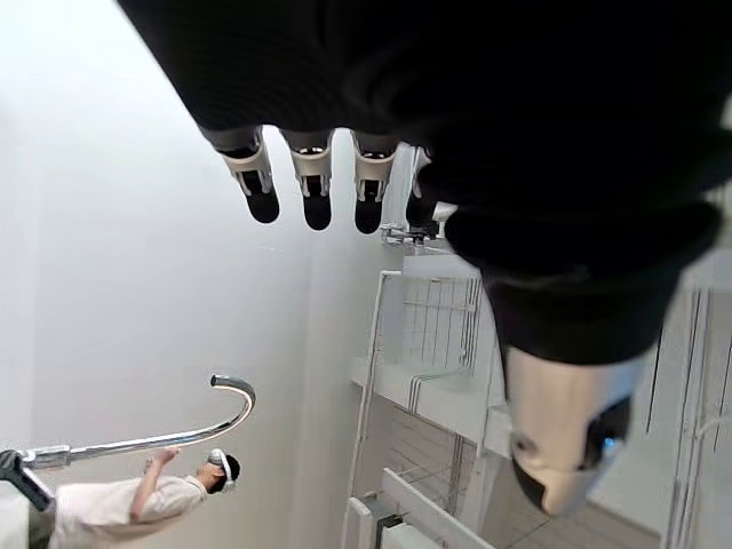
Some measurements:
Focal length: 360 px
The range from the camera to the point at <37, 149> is 1.3 m.
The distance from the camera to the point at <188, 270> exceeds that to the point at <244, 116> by 1.6 m.
